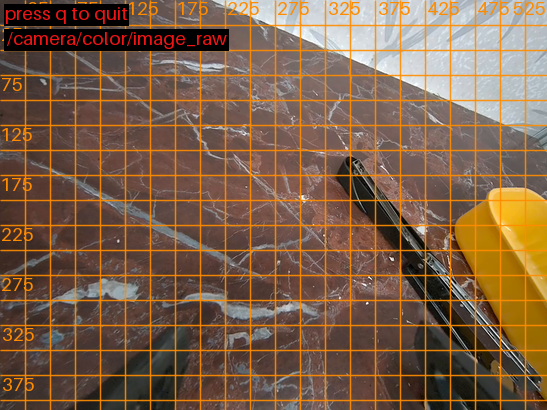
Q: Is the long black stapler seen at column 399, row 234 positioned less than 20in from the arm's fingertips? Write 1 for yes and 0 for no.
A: 1
